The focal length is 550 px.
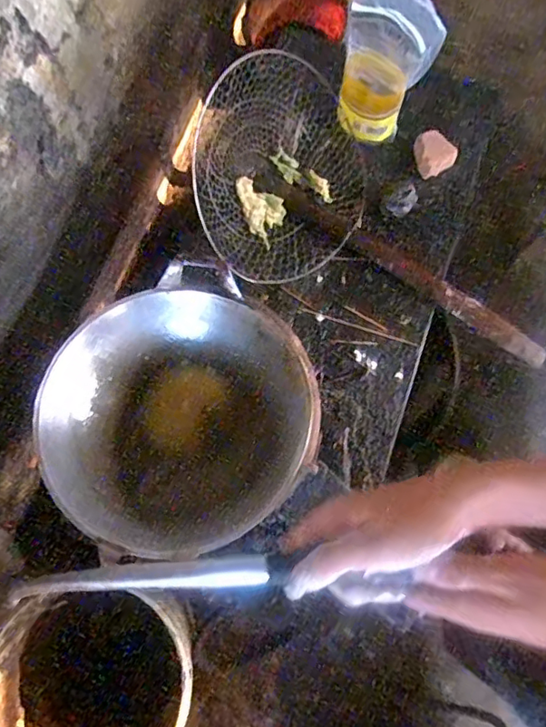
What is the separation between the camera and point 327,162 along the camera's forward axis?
3.129 feet

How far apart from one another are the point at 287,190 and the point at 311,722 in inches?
43.46

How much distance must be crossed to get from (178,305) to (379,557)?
41.4cm

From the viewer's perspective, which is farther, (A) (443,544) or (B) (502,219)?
(B) (502,219)

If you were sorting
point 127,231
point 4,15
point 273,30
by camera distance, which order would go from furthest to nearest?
point 273,30, point 127,231, point 4,15

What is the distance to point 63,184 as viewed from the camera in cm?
99.7

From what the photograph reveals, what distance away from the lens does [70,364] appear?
64.5 cm

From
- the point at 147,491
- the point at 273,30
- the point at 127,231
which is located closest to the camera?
the point at 147,491

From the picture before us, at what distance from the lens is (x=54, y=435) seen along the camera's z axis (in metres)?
0.609

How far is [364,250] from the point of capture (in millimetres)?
889

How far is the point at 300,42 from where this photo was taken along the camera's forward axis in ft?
5.895

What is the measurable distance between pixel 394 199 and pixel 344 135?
15.9cm

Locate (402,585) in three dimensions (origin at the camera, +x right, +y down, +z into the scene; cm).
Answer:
(8.5, 14.6, 36.4)

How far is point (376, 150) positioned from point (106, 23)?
53.9cm

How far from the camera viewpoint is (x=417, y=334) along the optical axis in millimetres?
849

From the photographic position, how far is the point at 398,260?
2.901 ft

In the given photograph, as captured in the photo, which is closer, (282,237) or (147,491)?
(147,491)

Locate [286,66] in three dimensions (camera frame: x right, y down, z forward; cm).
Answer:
(2.0, -46.1, 85.9)

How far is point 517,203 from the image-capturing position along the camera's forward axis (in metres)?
1.460

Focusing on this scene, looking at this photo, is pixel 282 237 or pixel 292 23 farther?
pixel 292 23

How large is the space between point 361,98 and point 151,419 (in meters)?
0.612

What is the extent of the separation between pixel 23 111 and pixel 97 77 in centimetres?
25.1

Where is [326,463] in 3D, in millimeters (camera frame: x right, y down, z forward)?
(70, 130, 719)
